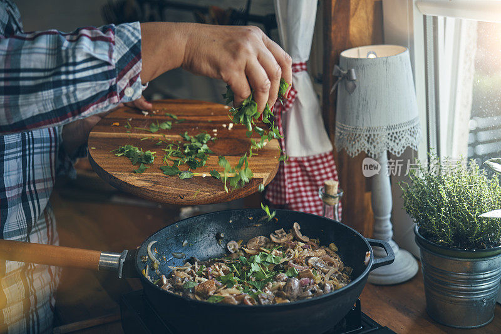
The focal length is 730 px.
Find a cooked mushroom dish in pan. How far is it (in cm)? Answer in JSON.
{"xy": [262, 271], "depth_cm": 95.7}
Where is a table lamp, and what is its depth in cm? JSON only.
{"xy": [379, 133], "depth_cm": 115.1}
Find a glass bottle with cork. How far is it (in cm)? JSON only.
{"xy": [330, 199], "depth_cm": 114.7}
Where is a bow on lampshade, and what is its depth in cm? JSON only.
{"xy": [346, 77], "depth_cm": 115.8}
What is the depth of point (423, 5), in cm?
118.2
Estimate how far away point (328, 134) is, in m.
1.336
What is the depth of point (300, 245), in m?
1.003
